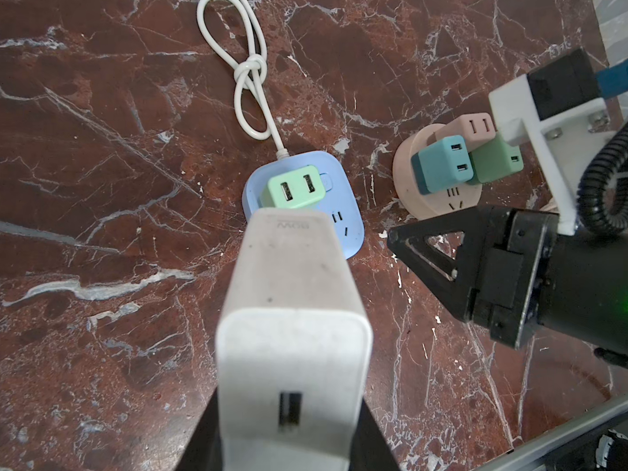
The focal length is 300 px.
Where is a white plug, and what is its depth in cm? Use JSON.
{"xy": [294, 332], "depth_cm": 5.9}
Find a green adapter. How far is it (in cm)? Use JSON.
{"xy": [294, 189], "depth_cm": 20.9}
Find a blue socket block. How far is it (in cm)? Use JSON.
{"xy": [441, 163], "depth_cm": 27.3}
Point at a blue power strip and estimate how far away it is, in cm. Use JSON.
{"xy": [338, 203], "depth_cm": 27.2}
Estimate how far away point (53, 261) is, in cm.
22.2
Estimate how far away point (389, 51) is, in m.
0.36
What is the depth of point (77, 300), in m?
0.22
